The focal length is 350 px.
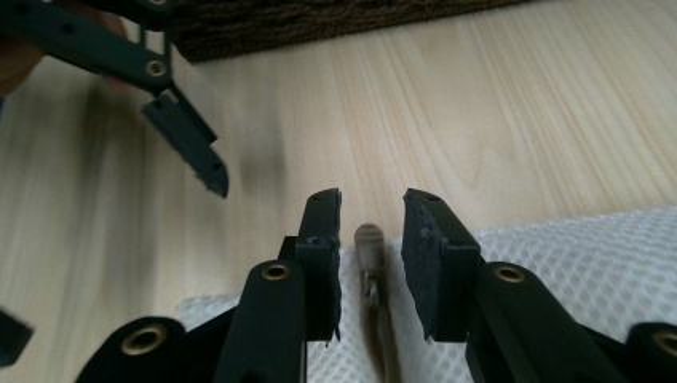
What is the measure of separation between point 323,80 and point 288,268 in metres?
0.135

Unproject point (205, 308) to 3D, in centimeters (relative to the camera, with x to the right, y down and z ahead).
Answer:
(-5.4, 4.7, 14.1)

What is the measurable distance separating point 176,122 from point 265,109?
0.069 m

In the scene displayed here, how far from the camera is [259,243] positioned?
0.495 feet

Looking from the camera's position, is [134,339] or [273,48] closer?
[134,339]

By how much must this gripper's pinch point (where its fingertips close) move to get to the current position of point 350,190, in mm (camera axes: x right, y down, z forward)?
(-3, -9, 45)

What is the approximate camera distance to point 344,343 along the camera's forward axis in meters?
0.123

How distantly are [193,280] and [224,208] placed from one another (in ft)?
0.110

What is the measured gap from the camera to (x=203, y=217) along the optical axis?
15.8 centimetres

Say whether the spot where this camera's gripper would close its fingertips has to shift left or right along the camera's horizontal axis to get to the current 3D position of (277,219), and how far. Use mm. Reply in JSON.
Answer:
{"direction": "left", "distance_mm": 36}

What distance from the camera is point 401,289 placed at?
120 mm

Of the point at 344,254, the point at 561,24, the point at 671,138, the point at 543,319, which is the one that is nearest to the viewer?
the point at 543,319

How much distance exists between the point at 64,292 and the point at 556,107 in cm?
23.9

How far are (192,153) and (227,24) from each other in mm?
91

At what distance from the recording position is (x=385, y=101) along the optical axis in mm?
174

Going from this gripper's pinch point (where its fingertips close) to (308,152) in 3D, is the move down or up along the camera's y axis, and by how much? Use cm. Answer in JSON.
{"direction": "up", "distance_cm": 2.8}

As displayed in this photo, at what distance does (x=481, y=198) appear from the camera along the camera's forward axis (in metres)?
0.150

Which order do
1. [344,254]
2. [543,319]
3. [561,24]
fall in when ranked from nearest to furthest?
[543,319]
[344,254]
[561,24]

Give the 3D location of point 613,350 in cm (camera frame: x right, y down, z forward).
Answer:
(4.6, 2.6, 5.7)

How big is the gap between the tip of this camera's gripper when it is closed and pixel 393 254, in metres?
0.025

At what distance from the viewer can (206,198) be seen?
16.2 centimetres

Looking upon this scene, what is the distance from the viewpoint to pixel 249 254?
0.149 m

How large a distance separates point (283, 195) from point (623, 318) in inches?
5.00

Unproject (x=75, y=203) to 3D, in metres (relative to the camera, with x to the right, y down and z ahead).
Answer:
(-0.127, 0.005, 0.166)

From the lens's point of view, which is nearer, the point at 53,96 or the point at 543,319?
the point at 543,319

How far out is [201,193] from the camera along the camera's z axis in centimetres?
16.3

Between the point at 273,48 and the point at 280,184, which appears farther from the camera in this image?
the point at 273,48
